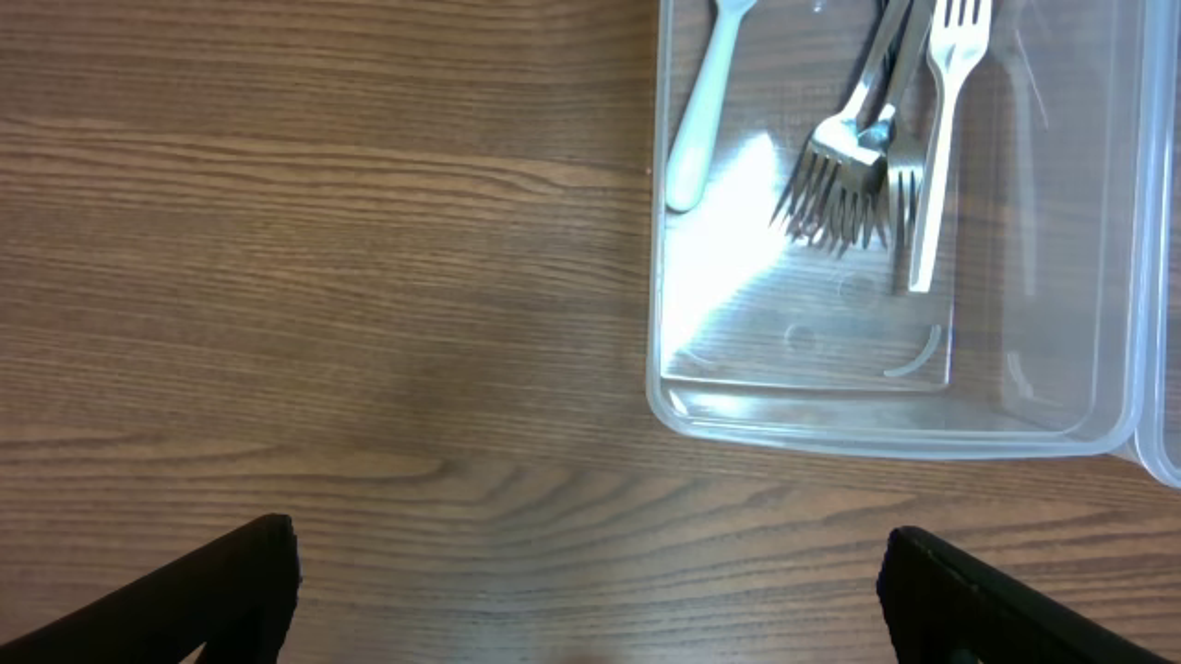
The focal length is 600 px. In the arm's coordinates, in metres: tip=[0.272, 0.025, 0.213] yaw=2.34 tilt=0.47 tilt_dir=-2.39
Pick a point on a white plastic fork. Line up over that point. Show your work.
White plastic fork: at (953, 48)
Spot straight below the gripper: (585, 404)
Offset right in the image ≈ 0.187 m
Offset up in the image ≈ 0.185 m
Image right, in the arm's axes = (cos(yaw), sin(yaw)) = (cos(2.34), sin(2.34)) = (-0.696, 0.718)
Image up, in the arm's axes = (-sin(yaw), cos(yaw)) = (-0.718, -0.696)
Move = offset right × image right + offset up × image up = 0.187 × (-0.696, 0.718) + 0.185 × (-0.718, -0.696) = (-0.263, 0.006) m
Goal = tip + move = (0.272, 0.025) + (-0.263, 0.006) = (0.009, 0.031) m
Length of the move = √((-0.263)² + 0.006²) = 0.263 m
Lined up before the move (within 0.02 m)? 0.263 ≥ 0.02, so no
